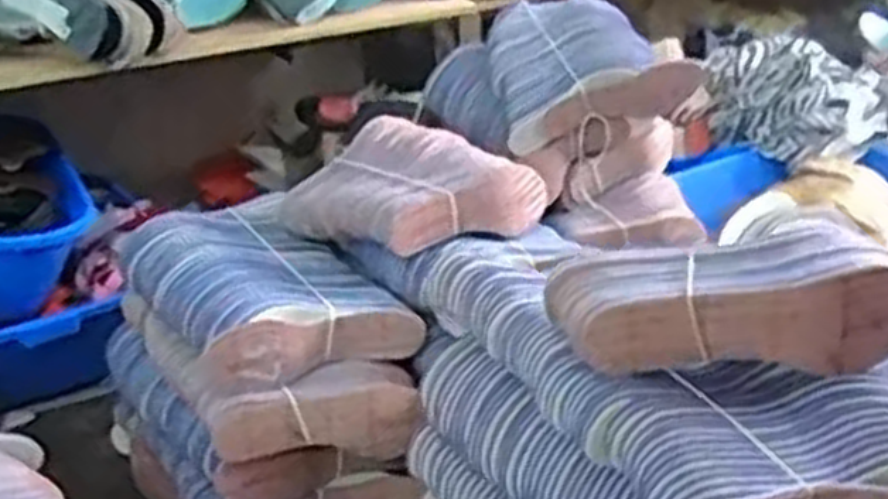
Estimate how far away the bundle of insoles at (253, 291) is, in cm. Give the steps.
Opposite edges: (119, 248), (424, 335)
Physical span ≈ 36.4 cm
Apparent span = √((424 - 119)² + (335 - 248)²) = 317 px
Focal length ≈ 1090 px
Depth = focal length · physical span / apparent span = 1090 · 36.4 / 317 = 125.2 cm
